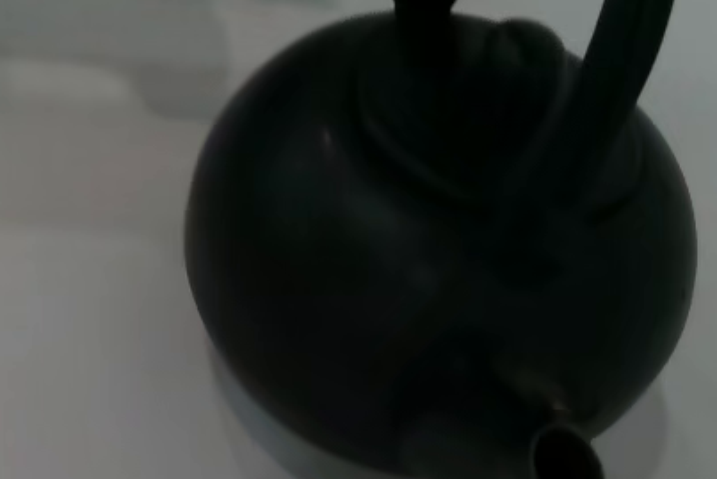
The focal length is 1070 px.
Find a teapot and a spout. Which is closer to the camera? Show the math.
Teapot: at (443, 248), depth: about 23.7 cm
Spout: at (566, 470), depth: about 20.0 cm
Depths: 20.0 < 23.7
Answer: spout
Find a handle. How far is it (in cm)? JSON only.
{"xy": [627, 41], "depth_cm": 20.8}
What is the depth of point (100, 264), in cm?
32.8
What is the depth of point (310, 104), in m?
0.262
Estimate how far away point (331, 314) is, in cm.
24.9
